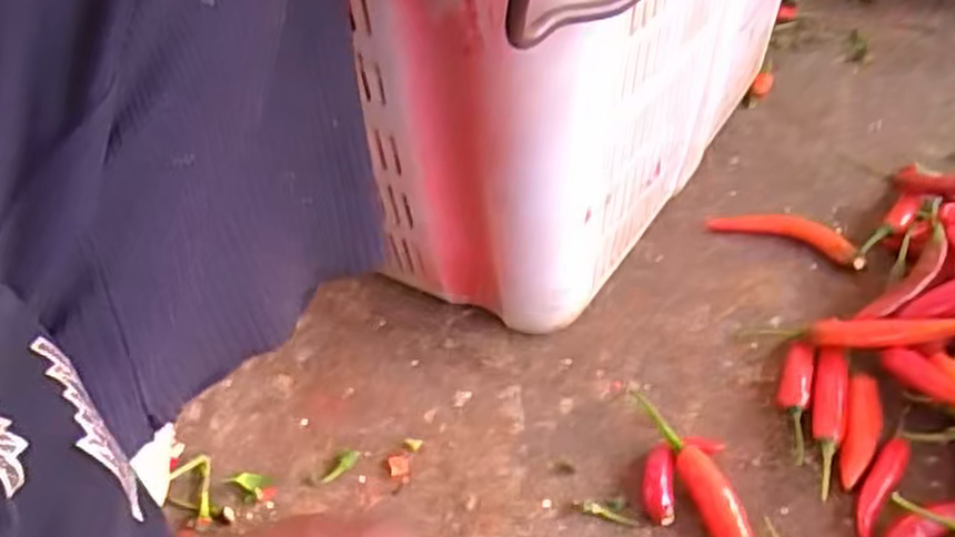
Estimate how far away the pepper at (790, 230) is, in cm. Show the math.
Edge pixels: (708, 220), (864, 262)
Actual size: about 11.9 cm
Size in the image = sqrt((864 - 708)^2 + (262 - 220)^2) = 162 px
Focal length: about 870 px
Distance from the camera = focal length * actual size / size in the image = 870 * 11.9 / 162 = 63.9 cm
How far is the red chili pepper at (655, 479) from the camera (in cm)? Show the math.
Edge pixels: (659, 444), (660, 525)
Actual size: about 4.6 cm
Size in the image = sqrt((660 - 659)^2 + (525 - 444)^2) = 81 px
Distance from the camera = focal length * actual size / size in the image = 870 * 4.6 / 81 = 49.4 cm
